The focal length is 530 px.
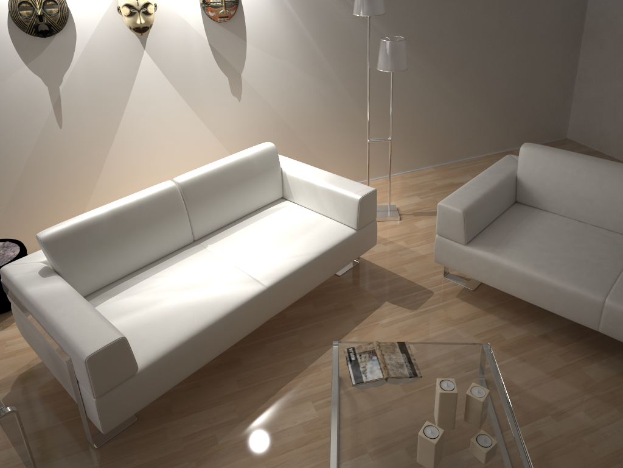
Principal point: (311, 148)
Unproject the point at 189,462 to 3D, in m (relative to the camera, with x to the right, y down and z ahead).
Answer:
(-0.50, 1.27, 2.17)

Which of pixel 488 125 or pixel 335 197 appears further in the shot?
pixel 488 125

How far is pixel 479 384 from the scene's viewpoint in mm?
2163

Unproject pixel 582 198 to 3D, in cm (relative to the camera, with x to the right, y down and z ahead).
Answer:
(152, 28, 298)

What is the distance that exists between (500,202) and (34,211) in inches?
117

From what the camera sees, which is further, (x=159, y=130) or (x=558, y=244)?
(x=159, y=130)

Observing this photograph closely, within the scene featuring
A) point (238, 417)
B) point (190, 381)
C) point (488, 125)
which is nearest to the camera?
point (238, 417)

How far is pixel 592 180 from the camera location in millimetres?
2942

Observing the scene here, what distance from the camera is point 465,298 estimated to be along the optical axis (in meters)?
3.05

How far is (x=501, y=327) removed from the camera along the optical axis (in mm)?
2817

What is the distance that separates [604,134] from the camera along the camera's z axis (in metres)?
4.80

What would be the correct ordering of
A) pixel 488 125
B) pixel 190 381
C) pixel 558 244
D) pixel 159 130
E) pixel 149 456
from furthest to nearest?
pixel 488 125 → pixel 159 130 → pixel 558 244 → pixel 190 381 → pixel 149 456

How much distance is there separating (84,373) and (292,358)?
1044 mm

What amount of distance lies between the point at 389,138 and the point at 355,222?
2.93 feet

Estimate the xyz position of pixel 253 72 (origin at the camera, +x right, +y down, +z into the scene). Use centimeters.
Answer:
(-41, -54, 379)

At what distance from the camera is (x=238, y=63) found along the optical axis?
3.73 meters

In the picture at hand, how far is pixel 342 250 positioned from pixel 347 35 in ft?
5.66

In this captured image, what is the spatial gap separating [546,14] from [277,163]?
2849 millimetres

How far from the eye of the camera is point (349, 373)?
7.21ft

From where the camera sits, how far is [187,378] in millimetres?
2571

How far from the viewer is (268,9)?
3673mm

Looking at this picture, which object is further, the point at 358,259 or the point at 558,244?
the point at 358,259

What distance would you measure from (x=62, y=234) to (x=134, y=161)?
125cm
